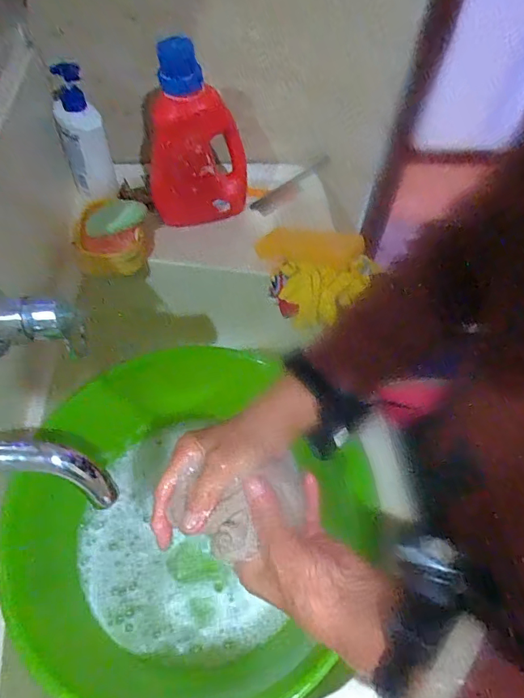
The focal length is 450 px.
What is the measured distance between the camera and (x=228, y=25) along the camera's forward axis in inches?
22.04

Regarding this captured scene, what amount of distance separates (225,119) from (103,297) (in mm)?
315

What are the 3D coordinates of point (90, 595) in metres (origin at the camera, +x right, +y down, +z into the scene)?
(-0.191, 0.275, 0.499)

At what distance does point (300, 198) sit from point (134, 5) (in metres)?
0.36

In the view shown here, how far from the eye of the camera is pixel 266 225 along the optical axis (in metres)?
0.75

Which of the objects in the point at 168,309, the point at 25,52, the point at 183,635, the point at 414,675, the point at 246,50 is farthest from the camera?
the point at 168,309

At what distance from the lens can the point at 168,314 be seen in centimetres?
72.2

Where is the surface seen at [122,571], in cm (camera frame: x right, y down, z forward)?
(-16.0, 25.7, 51.6)

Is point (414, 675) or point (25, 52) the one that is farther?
point (25, 52)

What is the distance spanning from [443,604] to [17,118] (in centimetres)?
68.8

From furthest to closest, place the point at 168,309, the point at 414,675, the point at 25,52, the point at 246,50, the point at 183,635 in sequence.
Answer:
the point at 168,309 → the point at 246,50 → the point at 25,52 → the point at 183,635 → the point at 414,675

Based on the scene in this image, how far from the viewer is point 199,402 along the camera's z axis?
613 millimetres

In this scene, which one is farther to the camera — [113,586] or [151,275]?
[151,275]

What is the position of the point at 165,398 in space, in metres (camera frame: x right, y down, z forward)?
(-0.130, 0.066, 0.604)

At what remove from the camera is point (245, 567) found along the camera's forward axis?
1.150 ft

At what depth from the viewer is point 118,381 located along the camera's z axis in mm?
576

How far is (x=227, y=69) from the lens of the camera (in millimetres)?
670

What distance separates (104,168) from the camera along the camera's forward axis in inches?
26.87

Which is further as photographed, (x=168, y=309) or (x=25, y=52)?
(x=168, y=309)

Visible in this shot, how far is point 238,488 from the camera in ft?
1.20

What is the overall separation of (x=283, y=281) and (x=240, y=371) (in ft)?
0.48

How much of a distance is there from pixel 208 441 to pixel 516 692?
25.4 cm

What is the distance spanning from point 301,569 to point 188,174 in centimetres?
53.2
